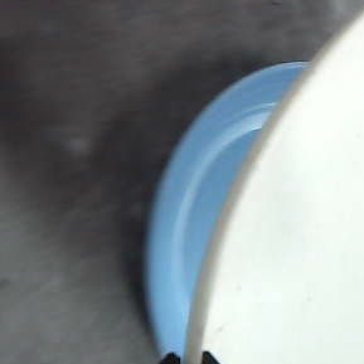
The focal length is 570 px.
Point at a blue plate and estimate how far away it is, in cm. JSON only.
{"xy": [200, 199], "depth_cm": 29.0}
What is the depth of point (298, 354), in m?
0.143
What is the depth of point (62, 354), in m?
0.262
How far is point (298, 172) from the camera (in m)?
0.129
